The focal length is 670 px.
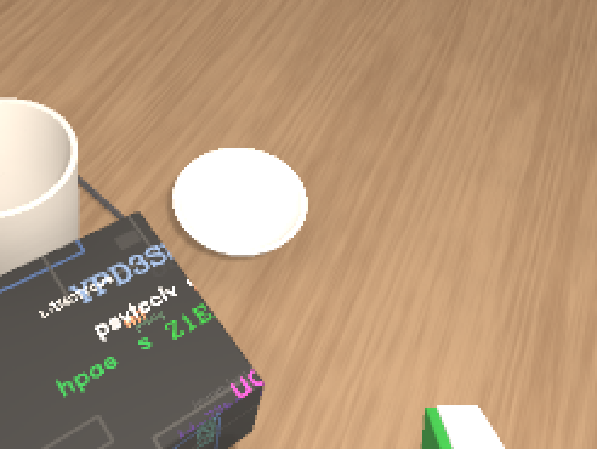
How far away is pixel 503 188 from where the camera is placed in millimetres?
467

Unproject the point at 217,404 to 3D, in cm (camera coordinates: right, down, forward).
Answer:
(-3.4, 7.6, 28.3)

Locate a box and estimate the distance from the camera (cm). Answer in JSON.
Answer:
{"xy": [59, 387], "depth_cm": 27.8}

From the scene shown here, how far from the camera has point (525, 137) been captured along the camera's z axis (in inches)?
19.71

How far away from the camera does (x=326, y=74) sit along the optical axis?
51.2 cm

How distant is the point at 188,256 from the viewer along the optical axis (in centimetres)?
40.0

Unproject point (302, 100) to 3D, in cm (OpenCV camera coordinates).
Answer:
(0.3, -9.2, 49.1)

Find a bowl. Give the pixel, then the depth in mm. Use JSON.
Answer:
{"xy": [239, 202], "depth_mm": 423}

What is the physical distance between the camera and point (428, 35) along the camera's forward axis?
557 mm

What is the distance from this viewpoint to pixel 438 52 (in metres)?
0.546

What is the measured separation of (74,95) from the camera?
463 mm

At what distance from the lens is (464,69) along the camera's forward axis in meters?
0.538
